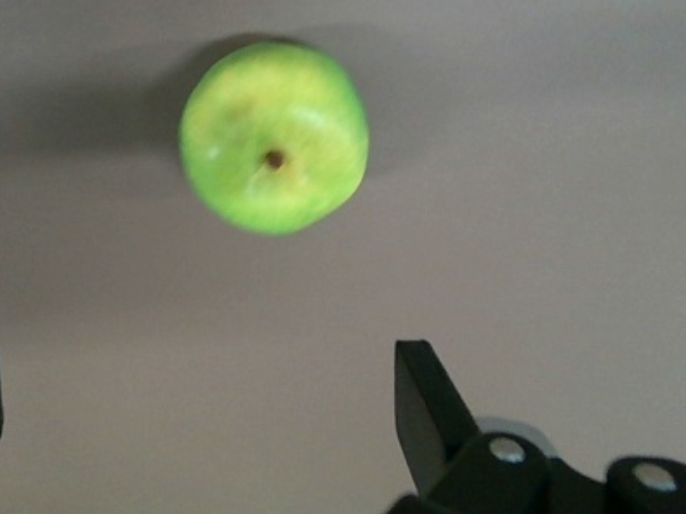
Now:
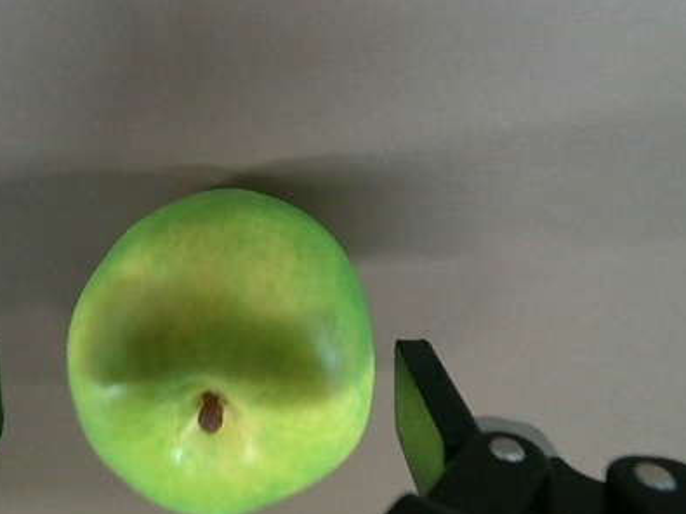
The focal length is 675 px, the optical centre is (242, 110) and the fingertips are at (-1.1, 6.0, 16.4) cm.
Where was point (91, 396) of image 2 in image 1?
[200, 156]
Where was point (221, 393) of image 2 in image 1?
[279, 149]
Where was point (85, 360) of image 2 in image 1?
[197, 134]
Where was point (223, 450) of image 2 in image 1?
[282, 181]
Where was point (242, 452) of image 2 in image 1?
[294, 180]
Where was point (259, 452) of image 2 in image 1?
[304, 179]
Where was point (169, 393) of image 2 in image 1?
[249, 148]
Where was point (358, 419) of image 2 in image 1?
[360, 163]
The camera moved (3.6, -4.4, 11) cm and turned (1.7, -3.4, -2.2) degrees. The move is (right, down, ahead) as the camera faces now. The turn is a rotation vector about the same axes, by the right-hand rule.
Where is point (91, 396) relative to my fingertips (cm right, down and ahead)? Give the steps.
In image 1: (200, 156)
Lens distortion: small
Corrected for the turn = (200, 156) rotated by (-1.7, 3.4, 2.2) degrees = (238, 175)
Disparity in y = 175 - 396 = -221 px
Pixels from centre = 175 - 110 = 65 px
Depth = (focal length * move down - pixels from centre * move ahead) / disparity = (675 * (-4.4) - 65 * 11) / (-221) = (-2970 - 715) / (-221) = -3685 / (-221) = 16.7 cm
Right of the camera = (x - centre x) * depth / focal length = (91 - 242) * 16.7 / 675 = -3.7 cm
Down from the camera = (y - centre y) * depth / focal length = (396 - 110) * 16.7 / 675 = 7.1 cm
Offset = (right, down, depth) - fingertips = (-3.7, 7.1, 16.7) - (-1.1, 6.0, 16.4) = (-2.6, 1.1, 0.3) cm
Between the fingers? maybe
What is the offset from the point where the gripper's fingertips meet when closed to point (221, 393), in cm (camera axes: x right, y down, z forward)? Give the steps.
In image 1: (279, 149)
Lens distortion: small
Corrected for the turn = (279, 149) rotated by (-1.7, 3.4, 2.2) degrees = (318, 172)
Disparity in y = 172 - 393 = -221 px
Pixels from centre = 172 - 110 = 62 px
Depth = (focal length * move down - pixels from centre * move ahead) / disparity = (675 * (-4.4) - 62 * 11) / (-221) = (-2970 - 682) / (-221) = -3652 / (-221) = 16.5 cm
Right of the camera = (x - centre x) * depth / focal length = (221 - 242) * 16.5 / 675 = -0.5 cm
Down from the camera = (y - centre y) * depth / focal length = (393 - 110) * 16.5 / 675 = 6.9 cm
Offset = (right, down, depth) - fingertips = (-0.5, 6.9, 16.5) - (-1.1, 6.0, 16.4) = (0.6, 0.9, 0.1) cm
Between the fingers? maybe
